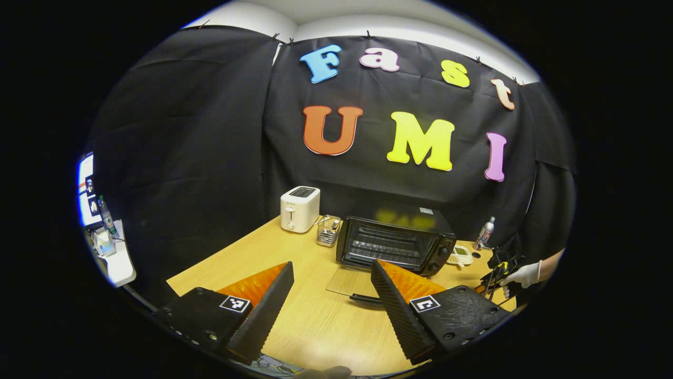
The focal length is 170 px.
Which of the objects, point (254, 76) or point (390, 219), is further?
point (254, 76)

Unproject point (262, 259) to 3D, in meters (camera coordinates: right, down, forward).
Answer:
(-0.227, 0.228, 0.448)

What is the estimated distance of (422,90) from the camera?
2.016 ft

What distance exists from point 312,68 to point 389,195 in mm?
900

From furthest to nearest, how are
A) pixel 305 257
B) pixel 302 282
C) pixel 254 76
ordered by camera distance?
pixel 254 76
pixel 305 257
pixel 302 282

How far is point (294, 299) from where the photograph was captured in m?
0.328

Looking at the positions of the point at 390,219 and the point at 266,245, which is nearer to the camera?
the point at 390,219

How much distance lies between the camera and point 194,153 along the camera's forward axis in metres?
0.505

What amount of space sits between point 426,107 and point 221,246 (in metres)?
1.340

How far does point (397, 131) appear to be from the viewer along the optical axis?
70.2 cm

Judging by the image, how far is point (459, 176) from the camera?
64.6cm

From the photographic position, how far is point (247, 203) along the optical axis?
31.96 inches

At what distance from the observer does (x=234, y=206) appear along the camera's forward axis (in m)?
0.748

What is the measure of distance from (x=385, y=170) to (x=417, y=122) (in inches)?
12.51

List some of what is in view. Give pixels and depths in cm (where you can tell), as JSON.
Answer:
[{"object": "white toaster", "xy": [299, 209], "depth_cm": 59.3}, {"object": "light wooden table", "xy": [310, 321]}, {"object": "black electric oven", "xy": [394, 245], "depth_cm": 52.6}]

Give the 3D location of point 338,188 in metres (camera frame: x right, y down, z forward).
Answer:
(0.013, -0.029, 0.812)

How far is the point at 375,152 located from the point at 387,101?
308 mm

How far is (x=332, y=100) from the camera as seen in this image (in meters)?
0.736
